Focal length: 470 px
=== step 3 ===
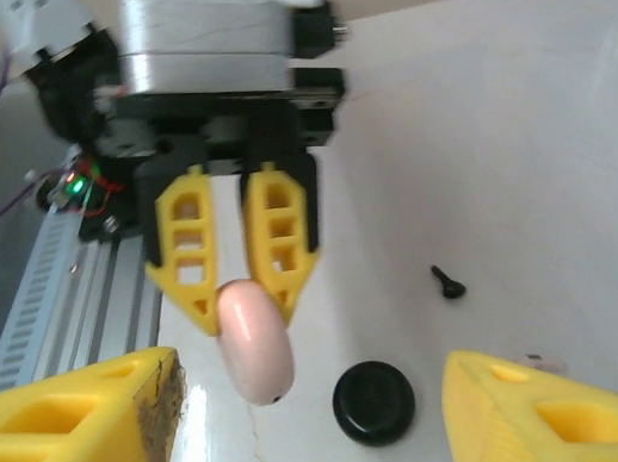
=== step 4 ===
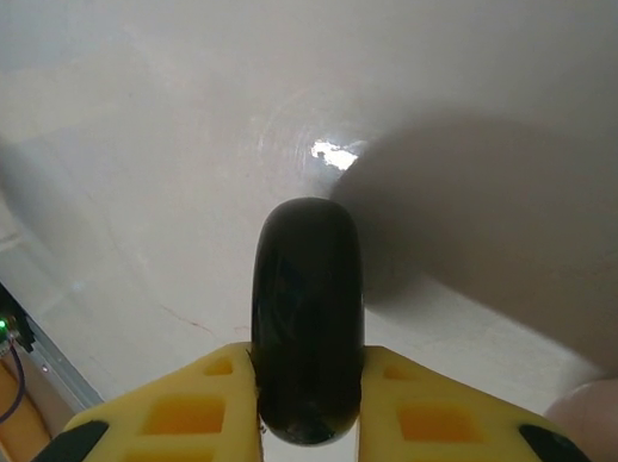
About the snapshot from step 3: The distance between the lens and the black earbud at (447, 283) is thirty-three centimetres.
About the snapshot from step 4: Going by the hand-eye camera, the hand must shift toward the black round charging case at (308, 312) up.
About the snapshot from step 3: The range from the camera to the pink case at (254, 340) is sixteen centimetres.
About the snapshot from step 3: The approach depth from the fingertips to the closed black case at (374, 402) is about twelve centimetres.
